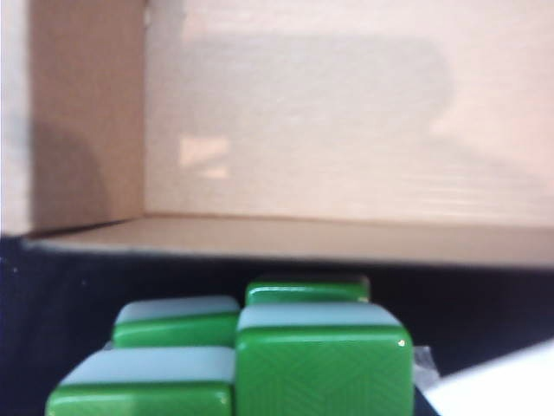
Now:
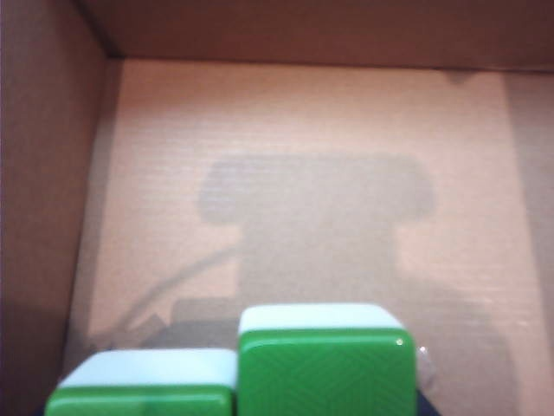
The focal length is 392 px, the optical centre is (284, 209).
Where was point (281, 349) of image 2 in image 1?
moved
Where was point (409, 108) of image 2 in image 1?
out of view
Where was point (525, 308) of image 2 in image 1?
out of view
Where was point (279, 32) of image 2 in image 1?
out of view
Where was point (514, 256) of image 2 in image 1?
out of view
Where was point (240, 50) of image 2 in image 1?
out of view
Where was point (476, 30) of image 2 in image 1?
out of view
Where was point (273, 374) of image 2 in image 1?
moved
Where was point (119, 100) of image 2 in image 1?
out of view
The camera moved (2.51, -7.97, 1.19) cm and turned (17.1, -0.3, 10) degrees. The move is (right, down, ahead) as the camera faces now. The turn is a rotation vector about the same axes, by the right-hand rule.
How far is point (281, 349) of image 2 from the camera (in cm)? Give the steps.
Same point in image 1: it moved, so can't triangulate
Estimated depth ≈ 6.9 cm
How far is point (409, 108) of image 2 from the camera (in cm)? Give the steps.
Same point in image 1: out of view, so can't triangulate
Estimated depth ≈ 15.2 cm
